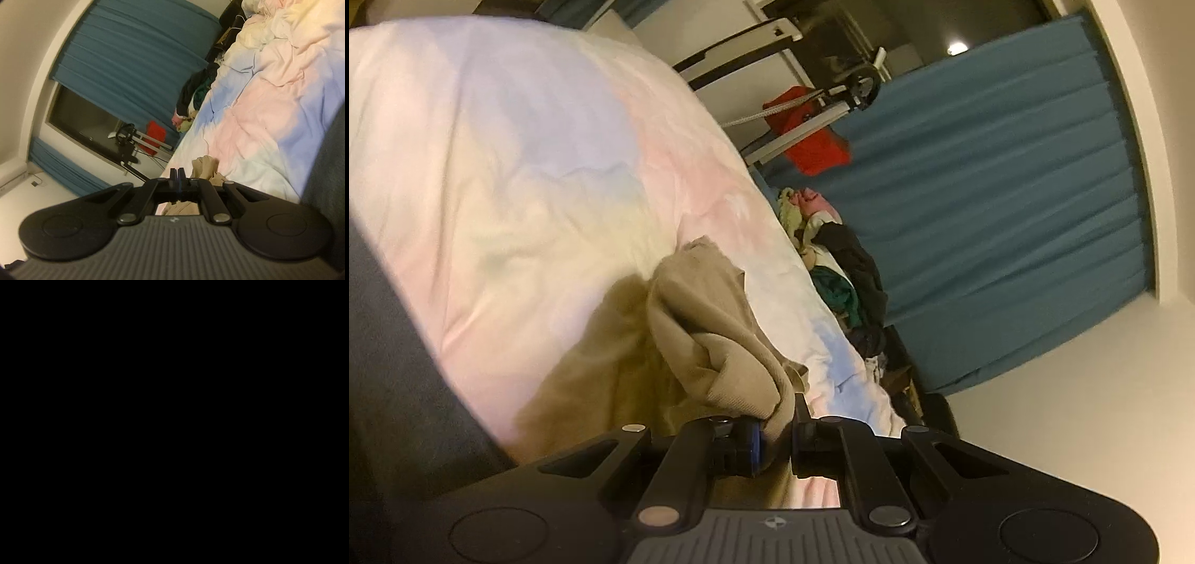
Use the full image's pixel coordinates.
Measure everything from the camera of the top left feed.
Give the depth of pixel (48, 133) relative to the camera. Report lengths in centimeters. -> 171.8
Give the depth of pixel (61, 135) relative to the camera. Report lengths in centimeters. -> 176.0
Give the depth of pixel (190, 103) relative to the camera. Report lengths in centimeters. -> 137.7
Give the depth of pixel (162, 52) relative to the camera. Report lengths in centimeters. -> 148.0
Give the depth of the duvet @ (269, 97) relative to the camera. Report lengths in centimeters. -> 32.6
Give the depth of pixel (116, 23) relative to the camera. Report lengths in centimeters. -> 133.4
